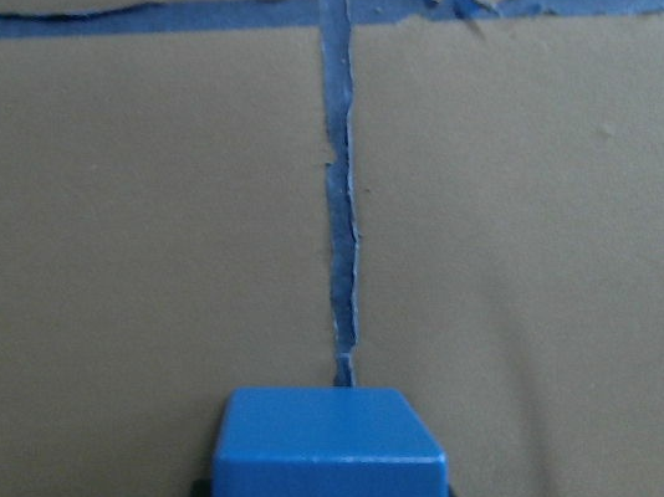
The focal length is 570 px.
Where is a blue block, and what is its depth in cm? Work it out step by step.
Location: (337, 444)
Edge pixels: (218, 444), (437, 444)
Apparent size = 437 - 218 = 219 px
Physical size ≈ 4.8 cm
Distance from the camera = focal length * physical size / apparent size = 570 * 4.8 / 219 = 12.5 cm
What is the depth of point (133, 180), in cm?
17.4
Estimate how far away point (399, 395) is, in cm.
16.0
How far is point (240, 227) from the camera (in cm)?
17.3
